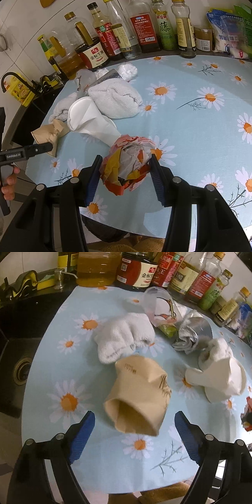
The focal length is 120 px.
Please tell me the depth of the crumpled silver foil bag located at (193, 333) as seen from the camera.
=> 0.164 meters.
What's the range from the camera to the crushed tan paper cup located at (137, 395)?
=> 0.097 meters.
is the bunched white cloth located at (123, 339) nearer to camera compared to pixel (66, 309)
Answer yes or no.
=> Yes.
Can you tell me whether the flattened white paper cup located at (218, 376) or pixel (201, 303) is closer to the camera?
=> The flattened white paper cup located at (218, 376).
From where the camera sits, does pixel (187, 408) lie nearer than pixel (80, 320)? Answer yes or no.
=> Yes.
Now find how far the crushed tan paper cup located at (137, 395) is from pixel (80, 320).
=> 0.179 meters.
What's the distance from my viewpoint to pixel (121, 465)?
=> 0.120 meters.
